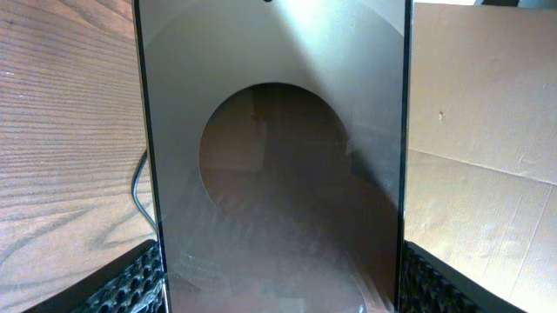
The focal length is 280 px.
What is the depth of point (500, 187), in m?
0.731
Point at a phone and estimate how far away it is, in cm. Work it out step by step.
Location: (275, 74)
Edges: (149, 156), (405, 156)
Span in pixels = 405 − 149 = 256 px
Physical span ≈ 7.6 cm
Distance from the camera = focal length × physical span / span in pixels = 280 × 7.6 / 256 = 8.3 cm
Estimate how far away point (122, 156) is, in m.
0.316
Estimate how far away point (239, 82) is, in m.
0.080
